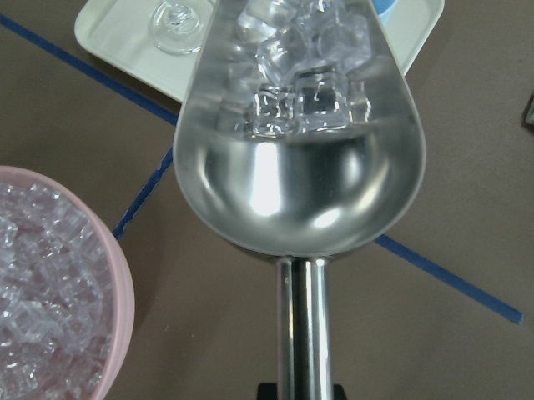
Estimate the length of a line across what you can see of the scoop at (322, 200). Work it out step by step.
Physical size ≈ 8.5 cm
Edges: (187, 200), (411, 200)
Size in pixels = 411 - 187 = 224 px
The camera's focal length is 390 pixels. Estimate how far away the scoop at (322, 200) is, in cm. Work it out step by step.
Depth = focal length · physical size / size in pixels = 390 · 8.5 / 224 = 14.8 cm
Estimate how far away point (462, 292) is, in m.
0.312
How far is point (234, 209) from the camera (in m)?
0.137
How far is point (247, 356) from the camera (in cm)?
31.4
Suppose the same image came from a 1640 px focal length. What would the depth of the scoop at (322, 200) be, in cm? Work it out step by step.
Depth = focal length · physical size / size in pixels = 1640 · 8.5 / 224 = 62.2 cm
